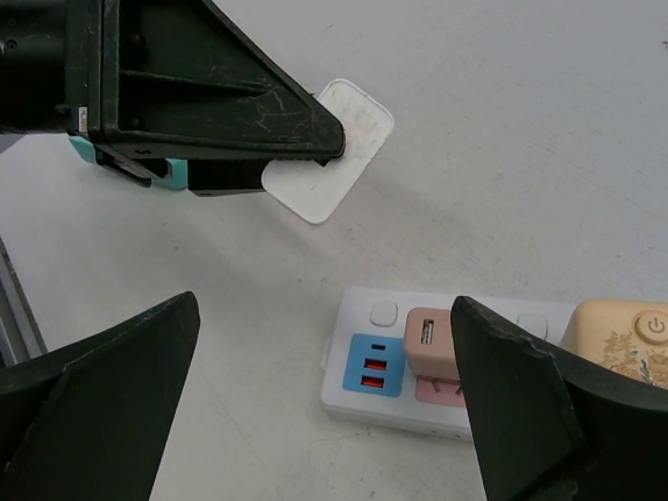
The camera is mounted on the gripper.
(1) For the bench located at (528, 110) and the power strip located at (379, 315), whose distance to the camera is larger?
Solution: Farther: the bench
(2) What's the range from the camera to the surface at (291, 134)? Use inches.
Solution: It's 6.7 in away.
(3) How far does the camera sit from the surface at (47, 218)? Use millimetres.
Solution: That's 474 mm.
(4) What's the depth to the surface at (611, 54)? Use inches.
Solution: Maybe 14.5 in.
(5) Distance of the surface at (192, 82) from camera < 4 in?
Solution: No
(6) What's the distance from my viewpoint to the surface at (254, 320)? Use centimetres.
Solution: Its depth is about 33.6 cm.
